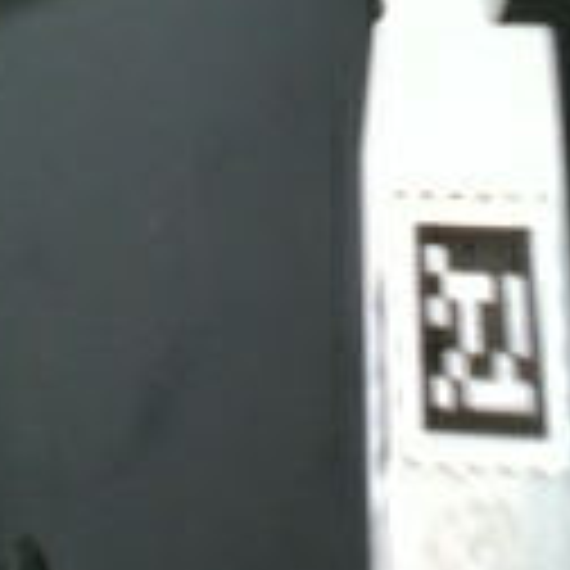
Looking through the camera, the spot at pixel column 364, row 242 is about 148 mm away.
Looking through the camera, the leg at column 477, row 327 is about 113 mm away.
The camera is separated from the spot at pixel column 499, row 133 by 119 mm.
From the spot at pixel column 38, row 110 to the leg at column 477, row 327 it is 97 mm.
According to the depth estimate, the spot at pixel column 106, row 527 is 137 mm from the camera.
